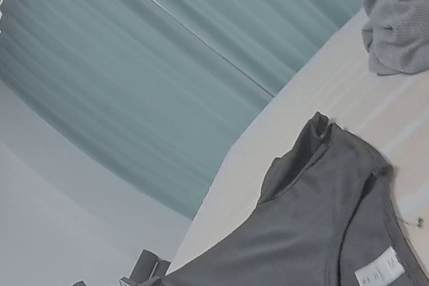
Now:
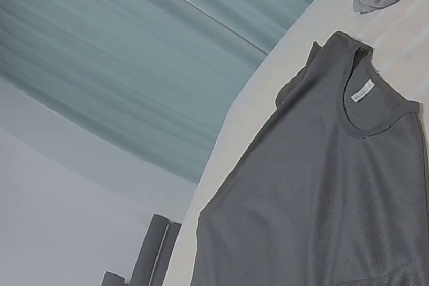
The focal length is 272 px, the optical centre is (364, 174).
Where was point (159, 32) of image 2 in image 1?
[162, 63]
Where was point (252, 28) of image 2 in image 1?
[258, 68]
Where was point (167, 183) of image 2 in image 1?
[160, 218]
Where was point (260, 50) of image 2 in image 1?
[265, 90]
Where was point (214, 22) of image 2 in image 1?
[219, 58]
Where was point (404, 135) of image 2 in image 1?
out of view
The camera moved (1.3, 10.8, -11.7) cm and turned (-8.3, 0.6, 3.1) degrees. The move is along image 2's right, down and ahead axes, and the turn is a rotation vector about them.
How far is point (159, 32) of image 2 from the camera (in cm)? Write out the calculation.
In image 1: (162, 63)
Lens distortion: too large to triangulate
Depth ~ 139.5 cm
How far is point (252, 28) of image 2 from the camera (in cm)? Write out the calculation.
In image 1: (258, 68)
Lens distortion: too large to triangulate
Depth ~ 150.7 cm
